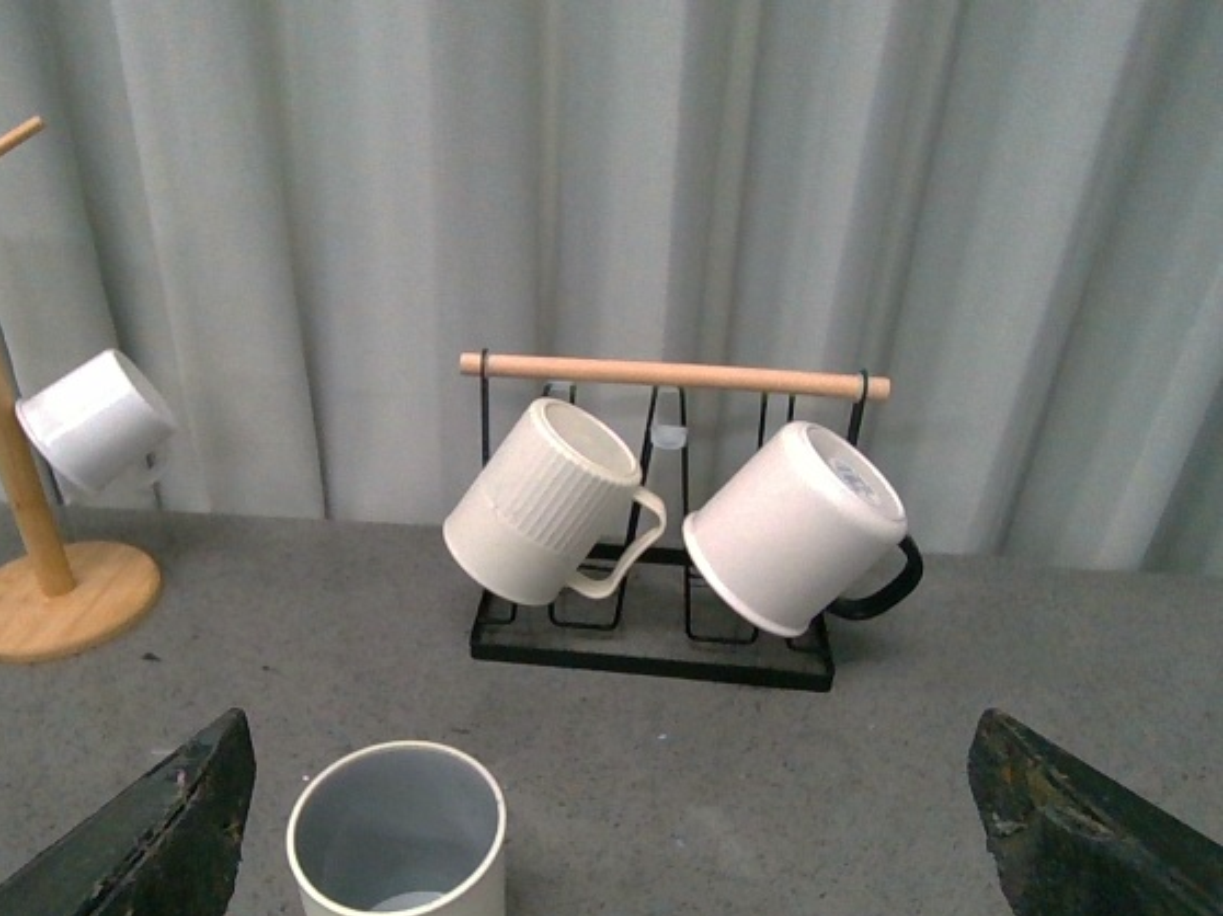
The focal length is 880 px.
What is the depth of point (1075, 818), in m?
0.081
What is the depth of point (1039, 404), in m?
0.618
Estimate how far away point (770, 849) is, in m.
0.427
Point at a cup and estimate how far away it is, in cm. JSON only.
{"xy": [397, 831], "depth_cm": 38.1}
